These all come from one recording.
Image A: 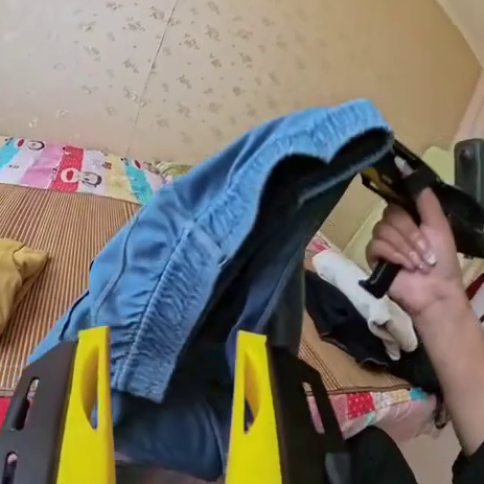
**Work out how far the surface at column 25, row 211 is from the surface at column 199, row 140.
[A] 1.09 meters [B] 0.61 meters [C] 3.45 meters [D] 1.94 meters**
[A] 1.09 meters

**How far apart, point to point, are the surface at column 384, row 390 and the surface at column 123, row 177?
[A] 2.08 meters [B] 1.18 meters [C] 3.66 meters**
[B] 1.18 meters

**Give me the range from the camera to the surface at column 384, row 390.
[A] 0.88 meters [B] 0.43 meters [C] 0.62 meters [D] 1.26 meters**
[C] 0.62 meters

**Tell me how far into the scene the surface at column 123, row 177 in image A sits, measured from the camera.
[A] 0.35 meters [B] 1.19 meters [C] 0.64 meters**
[B] 1.19 meters

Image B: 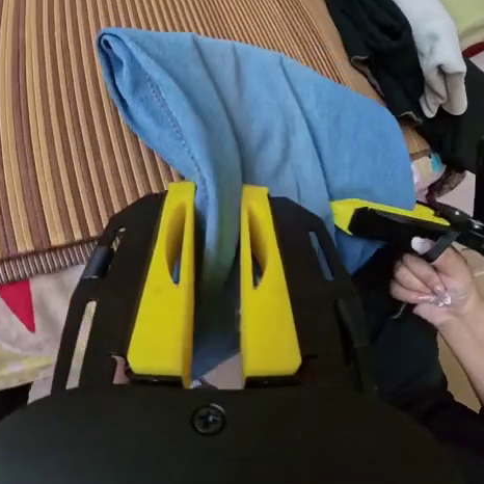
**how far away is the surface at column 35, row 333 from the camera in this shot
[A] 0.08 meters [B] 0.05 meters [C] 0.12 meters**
[C] 0.12 meters

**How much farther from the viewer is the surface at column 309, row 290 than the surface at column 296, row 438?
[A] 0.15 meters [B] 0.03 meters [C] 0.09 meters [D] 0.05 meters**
[B] 0.03 meters

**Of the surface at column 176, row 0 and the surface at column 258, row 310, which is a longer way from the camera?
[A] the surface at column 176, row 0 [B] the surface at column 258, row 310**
[A] the surface at column 176, row 0

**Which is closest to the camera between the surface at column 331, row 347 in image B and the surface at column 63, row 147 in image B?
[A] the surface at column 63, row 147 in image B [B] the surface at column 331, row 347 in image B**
[B] the surface at column 331, row 347 in image B

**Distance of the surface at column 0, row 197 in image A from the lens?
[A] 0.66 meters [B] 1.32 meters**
[A] 0.66 meters

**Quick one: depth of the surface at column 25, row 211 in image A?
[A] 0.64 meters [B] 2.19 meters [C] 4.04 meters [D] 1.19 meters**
[A] 0.64 meters

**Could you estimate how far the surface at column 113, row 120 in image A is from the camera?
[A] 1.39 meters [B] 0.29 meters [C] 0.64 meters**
[A] 1.39 meters

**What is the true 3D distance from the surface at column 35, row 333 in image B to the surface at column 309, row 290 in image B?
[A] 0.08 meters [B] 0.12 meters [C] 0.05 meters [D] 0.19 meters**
[B] 0.12 meters

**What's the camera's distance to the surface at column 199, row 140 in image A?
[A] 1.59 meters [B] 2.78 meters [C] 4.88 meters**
[A] 1.59 meters

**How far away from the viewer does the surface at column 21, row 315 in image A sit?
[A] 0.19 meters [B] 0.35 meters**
[B] 0.35 meters

